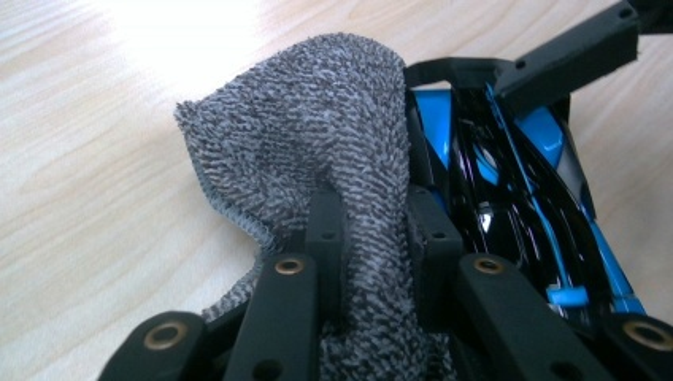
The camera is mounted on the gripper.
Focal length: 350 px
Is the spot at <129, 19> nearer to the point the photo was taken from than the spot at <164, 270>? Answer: No.
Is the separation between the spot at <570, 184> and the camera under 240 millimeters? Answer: Yes.
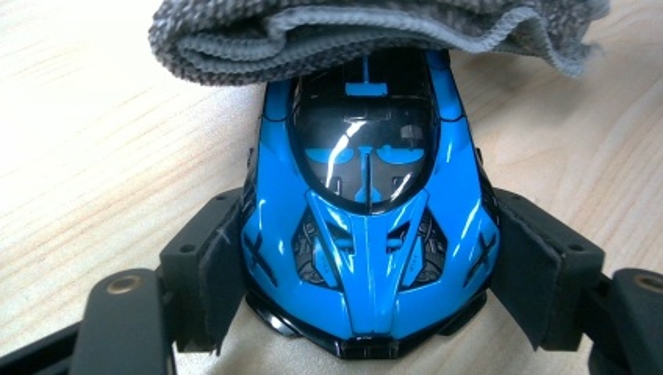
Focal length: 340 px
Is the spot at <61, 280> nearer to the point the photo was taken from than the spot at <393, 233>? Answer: No.
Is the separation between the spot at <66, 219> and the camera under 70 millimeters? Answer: No.
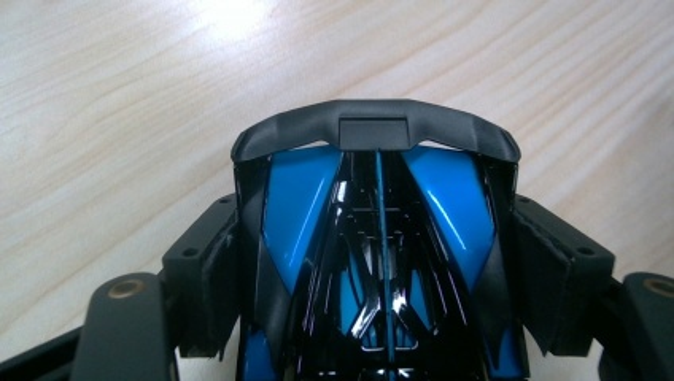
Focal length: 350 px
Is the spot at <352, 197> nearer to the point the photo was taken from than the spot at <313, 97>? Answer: Yes.
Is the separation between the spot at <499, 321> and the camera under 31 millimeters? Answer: No.
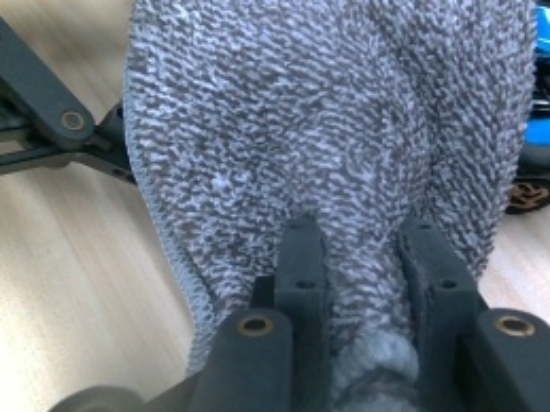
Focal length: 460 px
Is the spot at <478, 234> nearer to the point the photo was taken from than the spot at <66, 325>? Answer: Yes.
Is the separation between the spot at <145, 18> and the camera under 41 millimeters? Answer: No.
